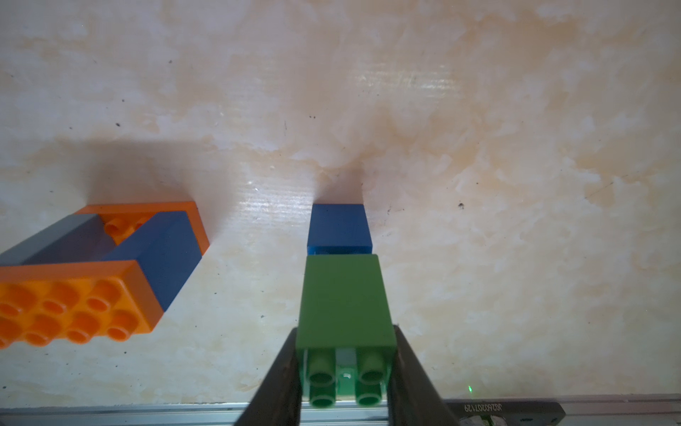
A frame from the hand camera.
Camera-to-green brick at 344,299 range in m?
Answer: 0.074m
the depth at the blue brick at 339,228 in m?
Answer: 0.121m
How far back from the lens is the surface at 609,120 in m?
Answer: 0.134m
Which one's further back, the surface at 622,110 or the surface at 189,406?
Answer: the surface at 189,406
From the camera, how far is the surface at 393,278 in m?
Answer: 0.178m
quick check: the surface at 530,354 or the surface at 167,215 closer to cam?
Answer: the surface at 167,215
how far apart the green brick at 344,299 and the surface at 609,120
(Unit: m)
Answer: 0.176m
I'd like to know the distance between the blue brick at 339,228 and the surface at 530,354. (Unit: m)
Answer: 0.250m
